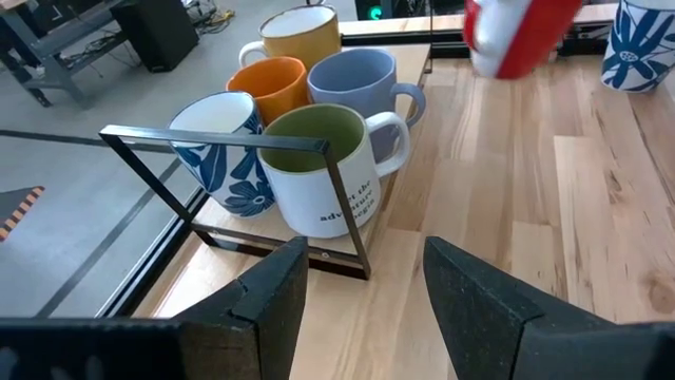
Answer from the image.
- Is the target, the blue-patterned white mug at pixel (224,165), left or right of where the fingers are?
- left
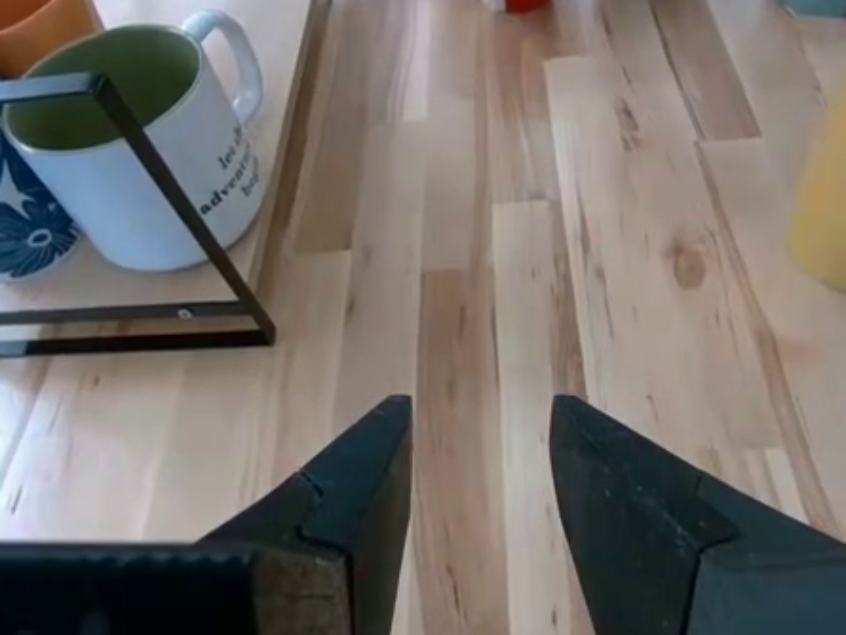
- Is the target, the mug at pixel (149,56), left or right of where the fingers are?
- left
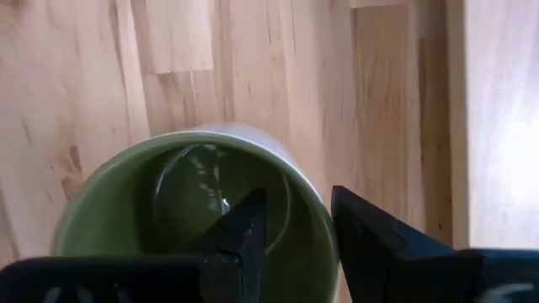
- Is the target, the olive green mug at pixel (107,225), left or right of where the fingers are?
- left
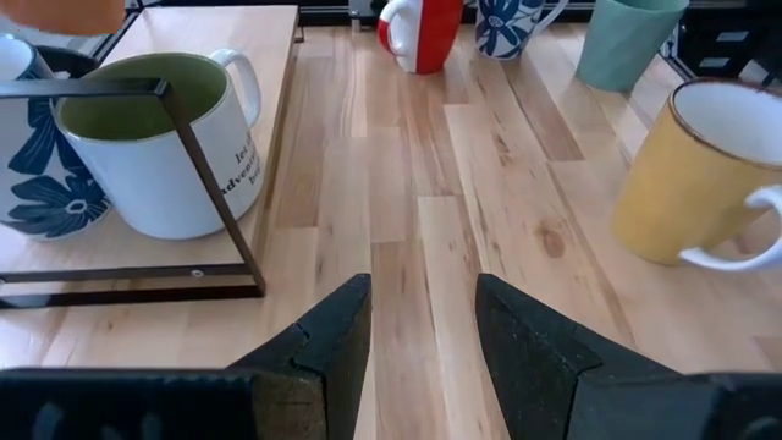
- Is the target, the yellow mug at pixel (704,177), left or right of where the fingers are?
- right
